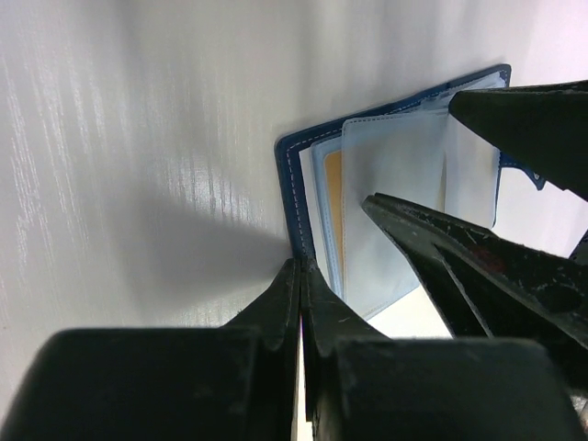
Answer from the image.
would 1 centimetre of forward travel leave the gripper short of the orange-tan credit card at x=333, y=197

yes

Lateral offset, tool tip to the orange-tan credit card at x=333, y=197? Tell me briefly.

Measured left/right from the fingertips, the orange-tan credit card at x=333, y=197 sits 1.3 centimetres right.

